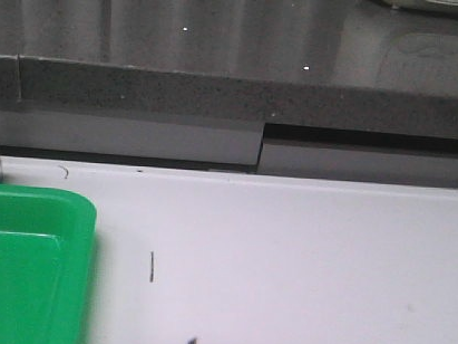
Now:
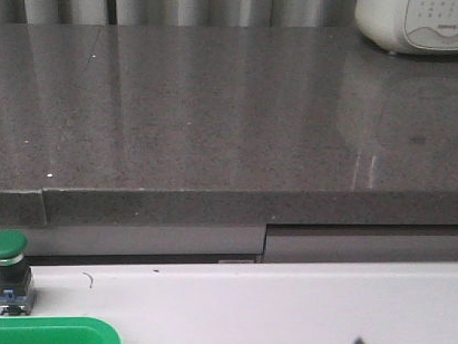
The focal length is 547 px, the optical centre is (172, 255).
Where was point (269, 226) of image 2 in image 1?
[266, 129]
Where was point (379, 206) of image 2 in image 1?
[388, 110]
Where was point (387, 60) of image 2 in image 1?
[389, 15]
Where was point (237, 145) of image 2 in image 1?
[237, 49]
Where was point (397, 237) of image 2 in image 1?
[402, 154]
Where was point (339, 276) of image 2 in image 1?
[338, 190]
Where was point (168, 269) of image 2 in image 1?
[154, 171]
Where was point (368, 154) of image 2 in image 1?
[375, 67]
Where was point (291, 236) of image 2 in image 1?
[290, 144]
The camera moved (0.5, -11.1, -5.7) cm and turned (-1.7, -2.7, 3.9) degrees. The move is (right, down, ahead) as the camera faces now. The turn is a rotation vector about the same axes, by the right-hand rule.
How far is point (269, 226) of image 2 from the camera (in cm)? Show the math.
In image 1: (266, 129)
Lens distortion: small
With the camera's turn undone = (266, 129) rotated by (1.7, 2.7, -3.9) degrees = (284, 103)
Disparity in y = 103 - 226 = -123 px
Pixels from centre = 103 - 255 = -152 px
Depth = (focal length * move down - pixels from centre * move ahead) / disparity = (547 * (-11.1) - (-152) * (-5.7)) / (-123) = (-6071.7 - 866.4) / (-123) = -6938.1 / (-123) = 56.4 cm
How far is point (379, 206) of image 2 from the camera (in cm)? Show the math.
In image 1: (388, 110)
Lens distortion: small
With the camera's turn undone = (388, 110) rotated by (1.7, 2.7, -3.9) degrees = (409, 74)
Disparity in y = 74 - 206 = -132 px
Pixels from centre = 74 - 255 = -181 px
Depth = (focal length * move down - pixels from centre * move ahead) / disparity = (547 * (-11.1) - (-181) * (-5.7)) / (-132) = (-6071.7 - 1031.7) / (-132) = -7103.4 / (-132) = 53.8 cm
